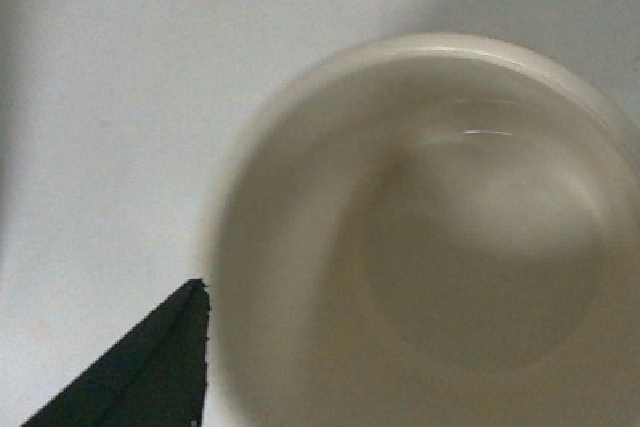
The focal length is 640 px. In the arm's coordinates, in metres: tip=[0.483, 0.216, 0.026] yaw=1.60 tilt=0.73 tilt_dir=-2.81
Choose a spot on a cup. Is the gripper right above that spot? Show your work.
Cup: at (453, 268)
Going straight down, the gripper lands at: (498, 265)
Offset right in the picture ≈ -0.013 m
Offset up in the picture ≈ -0.002 m
Picture right, in the arm's axes = (cos(yaw), sin(yaw)) = (cos(1.60), sin(1.60)) = (-0.029, 1.000)
Picture up, in the arm's axes = (-sin(yaw), cos(yaw)) = (-1.000, -0.029)
Move = offset right × picture right + offset up × picture up = -0.013 × (-0.029, 1.000) + (-0.002) × (-1.000, -0.029) = (0.002, -0.013) m
Target = tip + move = (0.483, 0.216) + (0.002, -0.013) = (0.485, 0.203) m
Length of the move = √(0.002² + (-0.013)²) = 0.013 m
Lined up (within 0.02 m)? 0.013 < 0.02, so yes
